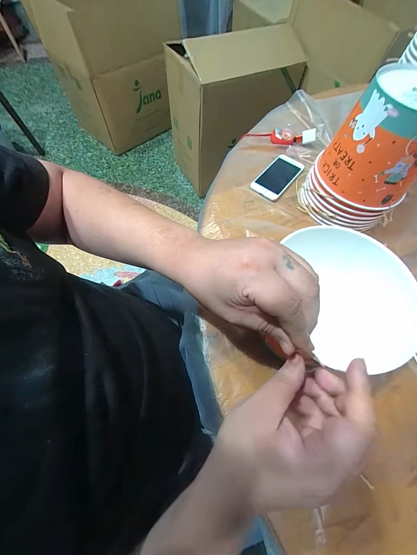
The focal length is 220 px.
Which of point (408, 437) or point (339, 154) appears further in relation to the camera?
point (339, 154)

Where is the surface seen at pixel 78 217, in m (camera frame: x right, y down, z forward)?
(-0.167, -0.077, 0.288)

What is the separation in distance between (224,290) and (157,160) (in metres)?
1.716

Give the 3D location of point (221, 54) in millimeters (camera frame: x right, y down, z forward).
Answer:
(61, -1030, 1024)

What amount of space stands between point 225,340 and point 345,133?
14.25 inches

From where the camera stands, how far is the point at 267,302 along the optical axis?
6.54 inches

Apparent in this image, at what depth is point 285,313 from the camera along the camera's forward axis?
0.545ft

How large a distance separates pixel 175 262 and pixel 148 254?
0.145ft

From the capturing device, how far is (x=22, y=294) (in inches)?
7.77

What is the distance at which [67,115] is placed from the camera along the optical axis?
172.9 centimetres

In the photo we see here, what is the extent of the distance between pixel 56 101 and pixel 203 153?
1470 mm

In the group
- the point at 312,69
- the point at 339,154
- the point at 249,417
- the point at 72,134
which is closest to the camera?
the point at 249,417

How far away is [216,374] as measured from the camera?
0.318 m

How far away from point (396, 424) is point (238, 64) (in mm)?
1466

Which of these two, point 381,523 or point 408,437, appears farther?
point 408,437

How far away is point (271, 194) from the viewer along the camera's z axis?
456 mm

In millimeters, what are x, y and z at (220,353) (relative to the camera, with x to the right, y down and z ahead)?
(18, 114, 327)

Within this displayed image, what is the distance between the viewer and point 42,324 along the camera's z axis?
20.1cm

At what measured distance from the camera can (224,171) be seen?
0.488 m

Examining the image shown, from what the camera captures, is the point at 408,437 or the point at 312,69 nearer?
the point at 408,437

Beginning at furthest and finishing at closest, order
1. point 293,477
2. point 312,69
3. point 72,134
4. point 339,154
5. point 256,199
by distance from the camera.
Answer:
point 72,134 > point 312,69 > point 256,199 > point 339,154 > point 293,477

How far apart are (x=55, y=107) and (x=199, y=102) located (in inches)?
59.01

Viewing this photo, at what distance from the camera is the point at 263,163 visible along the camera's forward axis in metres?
0.496
